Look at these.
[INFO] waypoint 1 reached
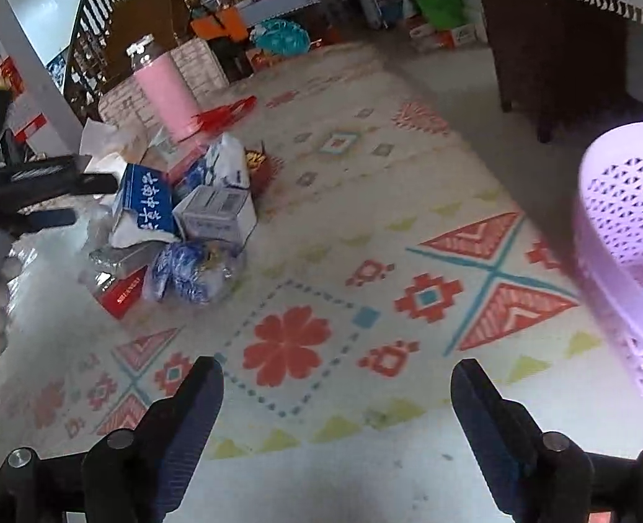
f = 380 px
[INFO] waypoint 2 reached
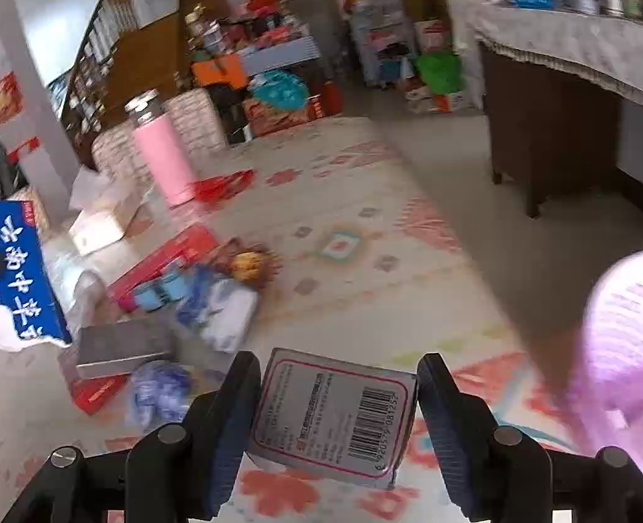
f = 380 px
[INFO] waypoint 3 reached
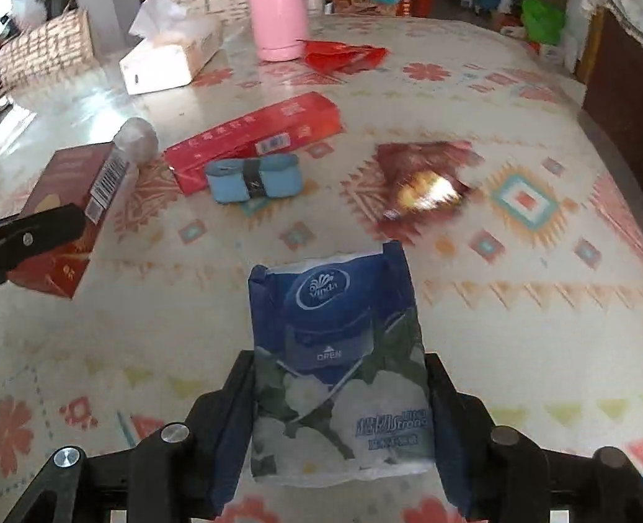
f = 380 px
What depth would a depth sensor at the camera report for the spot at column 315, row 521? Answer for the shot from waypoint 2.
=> about 16.9 cm
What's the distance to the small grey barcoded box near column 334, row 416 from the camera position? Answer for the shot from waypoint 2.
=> about 9.6 cm
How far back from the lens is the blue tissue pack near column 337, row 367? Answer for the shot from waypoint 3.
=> about 10.4 cm
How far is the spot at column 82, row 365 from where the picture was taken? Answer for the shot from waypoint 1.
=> about 28.2 cm
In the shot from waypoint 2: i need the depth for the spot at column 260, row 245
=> about 40.8 cm
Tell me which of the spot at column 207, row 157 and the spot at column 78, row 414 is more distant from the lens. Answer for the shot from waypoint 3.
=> the spot at column 207, row 157
